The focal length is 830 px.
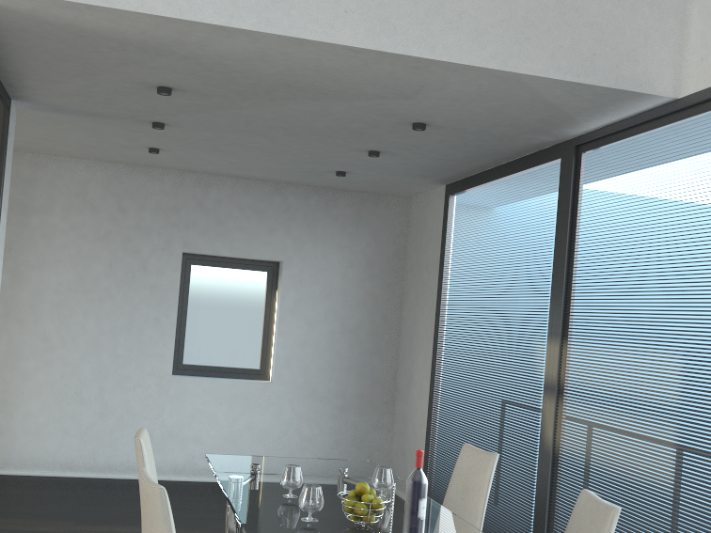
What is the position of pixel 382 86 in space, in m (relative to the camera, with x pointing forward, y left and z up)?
(4.23, -0.13, 0.90)

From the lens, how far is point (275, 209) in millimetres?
7499

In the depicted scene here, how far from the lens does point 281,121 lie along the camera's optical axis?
5166 mm

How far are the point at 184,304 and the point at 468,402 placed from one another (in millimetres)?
2798

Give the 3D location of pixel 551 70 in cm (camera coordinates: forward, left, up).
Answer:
(391, -90, 90)

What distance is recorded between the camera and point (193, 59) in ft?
13.2

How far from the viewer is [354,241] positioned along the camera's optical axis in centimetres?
768

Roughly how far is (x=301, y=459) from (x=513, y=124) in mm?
2227

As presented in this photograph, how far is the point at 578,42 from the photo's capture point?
3957 millimetres

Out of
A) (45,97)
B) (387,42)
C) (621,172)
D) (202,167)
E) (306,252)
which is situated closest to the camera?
(387,42)

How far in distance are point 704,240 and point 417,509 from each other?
189 centimetres

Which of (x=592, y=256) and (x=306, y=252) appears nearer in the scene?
(x=592, y=256)

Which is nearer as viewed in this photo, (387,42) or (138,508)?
(387,42)

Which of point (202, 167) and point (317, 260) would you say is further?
point (317, 260)

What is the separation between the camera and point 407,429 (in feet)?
23.9

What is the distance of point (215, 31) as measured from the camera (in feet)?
11.8

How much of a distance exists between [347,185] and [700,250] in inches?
156

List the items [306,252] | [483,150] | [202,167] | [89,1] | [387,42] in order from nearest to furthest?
[89,1] < [387,42] < [483,150] < [202,167] < [306,252]

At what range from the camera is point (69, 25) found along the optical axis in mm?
3657

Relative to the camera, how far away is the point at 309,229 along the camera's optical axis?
7.58 metres

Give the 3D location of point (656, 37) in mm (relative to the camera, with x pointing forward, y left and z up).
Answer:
(4070, -1430, 1088)

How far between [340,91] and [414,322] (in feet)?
11.0

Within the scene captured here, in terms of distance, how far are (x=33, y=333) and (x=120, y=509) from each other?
1839 mm
